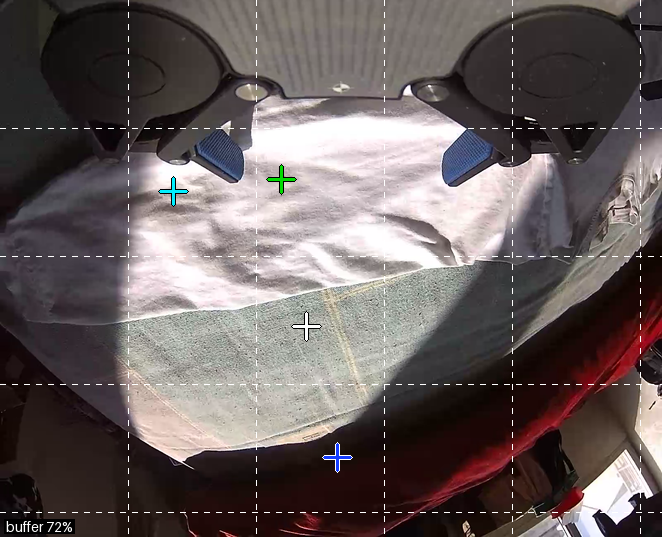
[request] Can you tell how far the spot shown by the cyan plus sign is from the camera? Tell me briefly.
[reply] Roughly 14.8 centimeters from the viewpoint.
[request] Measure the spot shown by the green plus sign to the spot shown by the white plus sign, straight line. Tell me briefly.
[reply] Roughly 12.4 centimeters.
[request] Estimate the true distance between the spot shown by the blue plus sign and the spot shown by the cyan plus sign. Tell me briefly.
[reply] Estimated: 45.4 centimeters.
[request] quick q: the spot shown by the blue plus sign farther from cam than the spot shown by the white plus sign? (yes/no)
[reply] Yes
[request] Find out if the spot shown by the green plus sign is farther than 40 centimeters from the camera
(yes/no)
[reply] No
